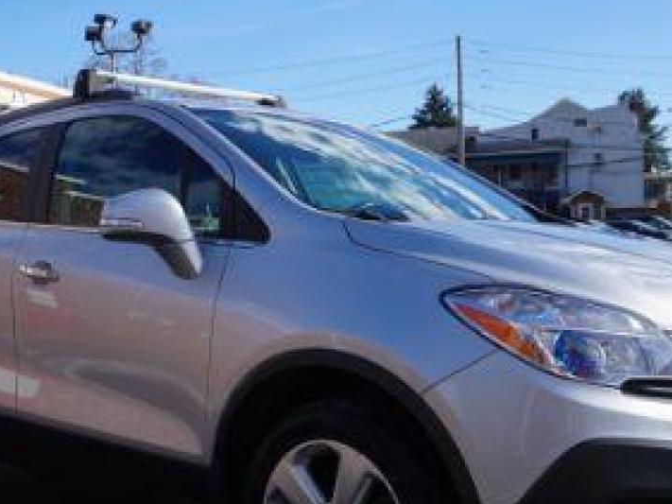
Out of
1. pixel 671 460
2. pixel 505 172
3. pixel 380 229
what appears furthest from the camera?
pixel 505 172

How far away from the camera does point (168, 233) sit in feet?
11.3

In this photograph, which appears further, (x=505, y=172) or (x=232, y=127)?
(x=505, y=172)

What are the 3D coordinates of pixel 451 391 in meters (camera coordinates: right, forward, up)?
(0.30, 2.89, -0.37)

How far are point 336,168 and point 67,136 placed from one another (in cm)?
117

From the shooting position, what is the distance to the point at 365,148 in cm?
439

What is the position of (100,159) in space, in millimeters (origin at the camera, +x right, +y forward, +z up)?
(-907, 4199, 356)

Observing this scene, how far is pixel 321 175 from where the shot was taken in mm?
3853

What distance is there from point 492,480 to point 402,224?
877 mm

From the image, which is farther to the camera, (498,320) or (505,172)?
(505,172)

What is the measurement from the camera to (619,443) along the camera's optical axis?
2738 millimetres

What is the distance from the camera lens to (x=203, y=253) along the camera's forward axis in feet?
11.7

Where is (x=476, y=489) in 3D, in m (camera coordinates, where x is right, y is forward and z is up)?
(0.37, 2.86, -0.62)

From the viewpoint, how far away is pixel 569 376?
2.80 metres

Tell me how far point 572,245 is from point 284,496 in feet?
3.90

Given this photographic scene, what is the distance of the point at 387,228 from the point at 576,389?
80cm

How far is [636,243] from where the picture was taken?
375 centimetres

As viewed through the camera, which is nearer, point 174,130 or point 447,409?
point 447,409

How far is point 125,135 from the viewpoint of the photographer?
4.14m

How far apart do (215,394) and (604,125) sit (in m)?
71.9

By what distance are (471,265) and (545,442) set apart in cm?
56

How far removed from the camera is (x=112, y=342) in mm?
3786

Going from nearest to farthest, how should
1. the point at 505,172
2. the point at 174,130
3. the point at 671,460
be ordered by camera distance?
the point at 671,460 → the point at 174,130 → the point at 505,172
